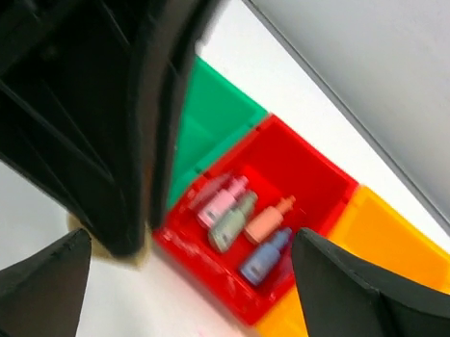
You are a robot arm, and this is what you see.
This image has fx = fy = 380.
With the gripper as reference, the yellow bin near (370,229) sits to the right.
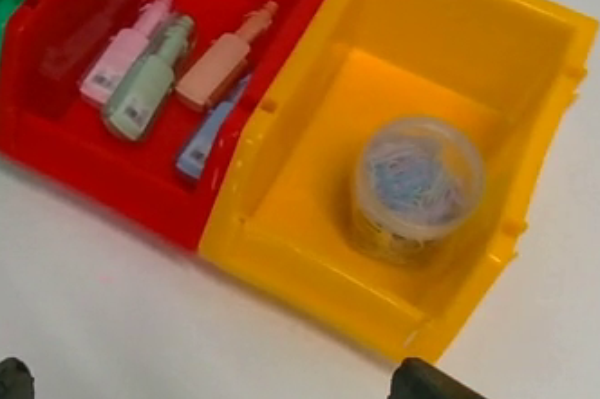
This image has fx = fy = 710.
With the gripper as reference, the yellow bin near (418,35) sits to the right.
